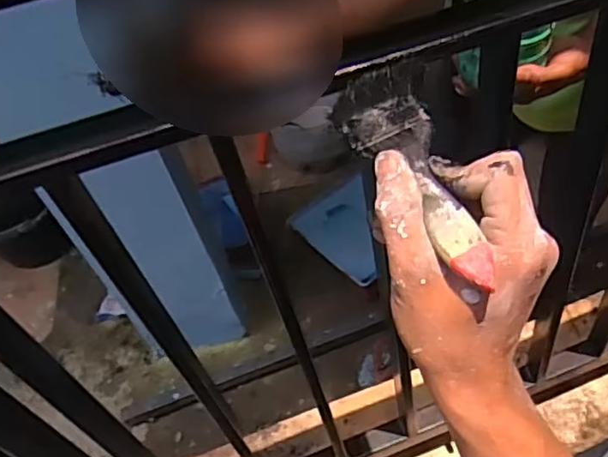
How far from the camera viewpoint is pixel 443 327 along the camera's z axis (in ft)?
1.01

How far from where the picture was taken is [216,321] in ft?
4.56

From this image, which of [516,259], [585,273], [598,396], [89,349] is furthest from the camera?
[89,349]

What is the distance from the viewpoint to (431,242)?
30.7 cm

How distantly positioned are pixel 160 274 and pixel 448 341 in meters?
1.14

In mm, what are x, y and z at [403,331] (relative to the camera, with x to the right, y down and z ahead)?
(52, 53, 324)

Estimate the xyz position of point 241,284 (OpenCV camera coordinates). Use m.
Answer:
(-0.153, 0.143, 1.642)

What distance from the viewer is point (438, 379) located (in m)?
0.32

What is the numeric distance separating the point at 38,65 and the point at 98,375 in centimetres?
83.5

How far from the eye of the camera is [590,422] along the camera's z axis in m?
0.88

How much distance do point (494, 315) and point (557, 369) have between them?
602 millimetres

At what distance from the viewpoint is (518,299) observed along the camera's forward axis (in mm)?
301

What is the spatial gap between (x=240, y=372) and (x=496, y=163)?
129.7 centimetres

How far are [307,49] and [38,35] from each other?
24.19 inches

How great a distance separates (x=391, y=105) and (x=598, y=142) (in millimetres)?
241

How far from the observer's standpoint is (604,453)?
1.17 m

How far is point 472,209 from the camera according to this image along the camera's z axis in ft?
1.03

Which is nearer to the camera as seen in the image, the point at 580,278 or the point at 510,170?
the point at 510,170

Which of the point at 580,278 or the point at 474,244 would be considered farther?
the point at 580,278

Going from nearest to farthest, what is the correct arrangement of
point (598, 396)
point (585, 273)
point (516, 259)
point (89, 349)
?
point (516, 259), point (585, 273), point (598, 396), point (89, 349)

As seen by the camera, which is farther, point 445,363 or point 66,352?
point 66,352

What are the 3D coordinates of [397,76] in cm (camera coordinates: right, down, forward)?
(5.7, -9.1, 38.8)

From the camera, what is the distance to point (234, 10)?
648mm
